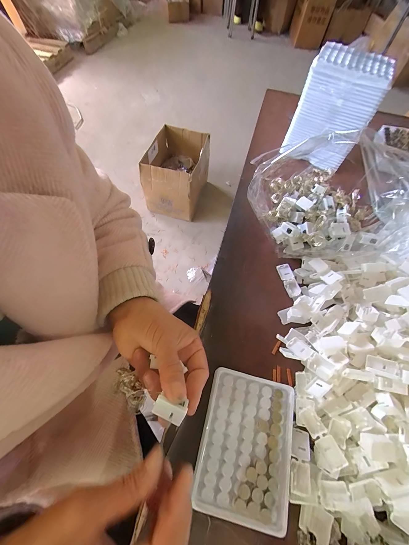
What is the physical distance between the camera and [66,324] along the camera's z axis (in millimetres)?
212

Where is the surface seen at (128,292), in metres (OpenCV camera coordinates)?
(-0.084, 0.023, 0.245)

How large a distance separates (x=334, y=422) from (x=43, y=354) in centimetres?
29.2

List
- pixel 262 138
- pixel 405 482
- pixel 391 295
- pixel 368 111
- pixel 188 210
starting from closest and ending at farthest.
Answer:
pixel 405 482
pixel 391 295
pixel 368 111
pixel 262 138
pixel 188 210

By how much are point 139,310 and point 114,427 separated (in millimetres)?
193

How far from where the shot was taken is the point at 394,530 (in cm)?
21.9

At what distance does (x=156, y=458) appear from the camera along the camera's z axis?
15.9 cm

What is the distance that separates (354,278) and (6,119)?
42.3 centimetres

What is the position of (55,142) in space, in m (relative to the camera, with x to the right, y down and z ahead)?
(-0.123, -0.108, 0.183)

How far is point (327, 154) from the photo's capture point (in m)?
0.454

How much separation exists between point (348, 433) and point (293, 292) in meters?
0.175

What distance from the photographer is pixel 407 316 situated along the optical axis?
0.852 feet

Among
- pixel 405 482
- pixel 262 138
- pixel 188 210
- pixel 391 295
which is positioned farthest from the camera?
pixel 188 210

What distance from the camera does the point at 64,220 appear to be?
0.643 feet

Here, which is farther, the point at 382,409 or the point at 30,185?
the point at 382,409

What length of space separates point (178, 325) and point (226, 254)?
0.172 meters

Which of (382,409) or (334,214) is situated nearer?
(382,409)

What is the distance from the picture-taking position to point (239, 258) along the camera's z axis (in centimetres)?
37.1

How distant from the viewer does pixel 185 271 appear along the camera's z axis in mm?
1169

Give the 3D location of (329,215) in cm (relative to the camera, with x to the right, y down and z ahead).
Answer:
(19.7, -9.0, 34.8)

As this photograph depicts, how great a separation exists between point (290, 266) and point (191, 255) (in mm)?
878

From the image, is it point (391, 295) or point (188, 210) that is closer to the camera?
point (391, 295)

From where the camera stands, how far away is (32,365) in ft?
0.535
